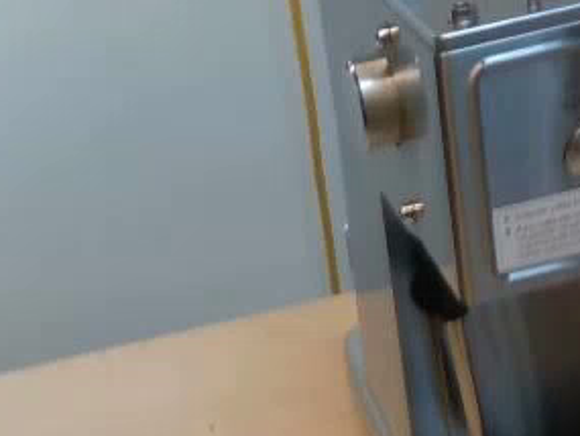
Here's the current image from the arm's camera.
Where along the depth axis is the point at (88, 219), counting from the camera?
(a) 136 cm (b) 284 cm
a
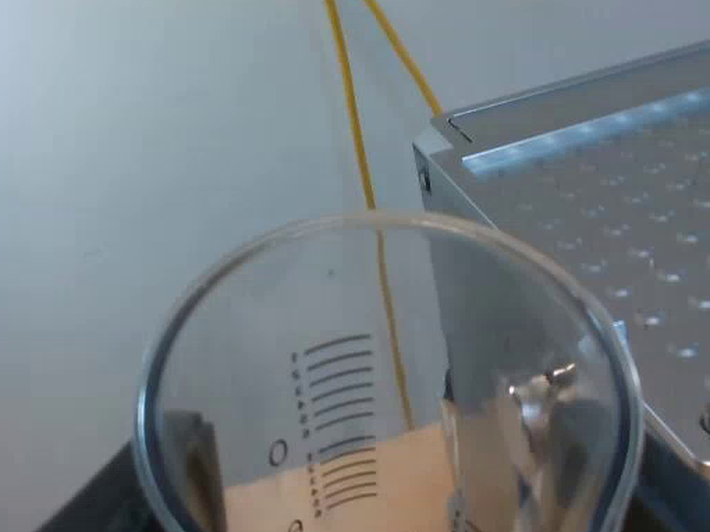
Where along the depth axis is the point at (696, 314), counting from the camera?
(a) 56 cm (b) 12 cm (c) 25 cm
c
